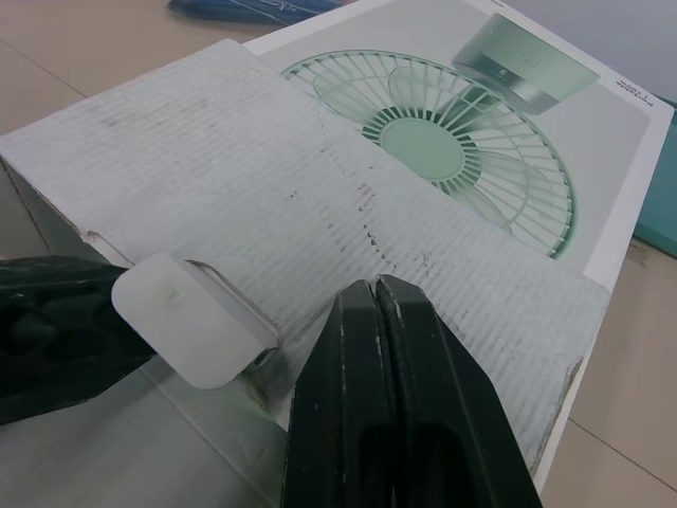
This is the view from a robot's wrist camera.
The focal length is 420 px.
<question>Say the depth of the surface at (x=598, y=276).</question>
<answer>12.5 cm</answer>
<question>From this vantage point, how far off is the surface at (x=646, y=432)?</question>
<answer>20.4 cm</answer>
<question>Need depth of the surface at (x=341, y=264) from the camera.</question>
<answer>10.9 cm</answer>
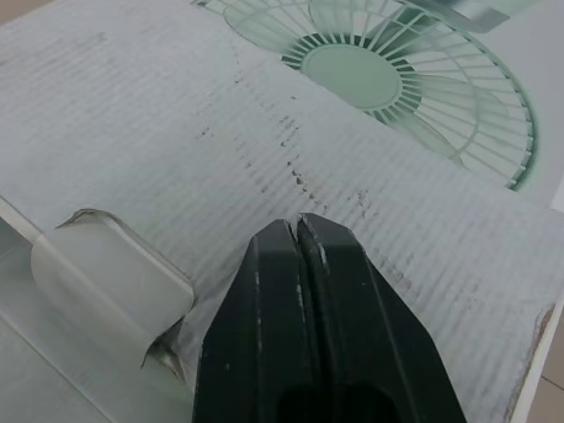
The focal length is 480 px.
<question>Say the depth of the surface at (x=181, y=389).</question>
<answer>8.8 cm</answer>
<question>From this vantage point, how far off is the surface at (x=293, y=293)?</question>
<answer>7.4 cm</answer>
<question>Need depth of the surface at (x=538, y=124) from the camera.</question>
<answer>14.7 cm</answer>
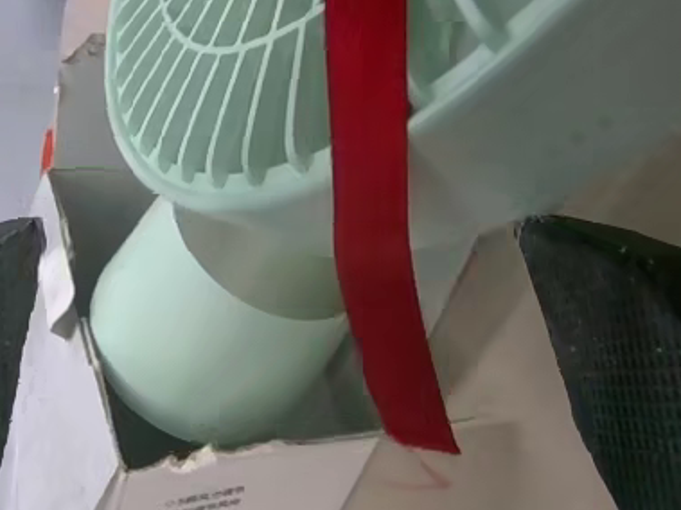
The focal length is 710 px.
<question>Say the depth of the surface at (x=162, y=225).</question>
<answer>18.8 cm</answer>
<question>From this vantage point, how far off is the surface at (x=644, y=496)?</question>
<answer>8.0 cm</answer>
<question>Need depth of the surface at (x=629, y=243) from the camera.</question>
<answer>8.2 cm</answer>
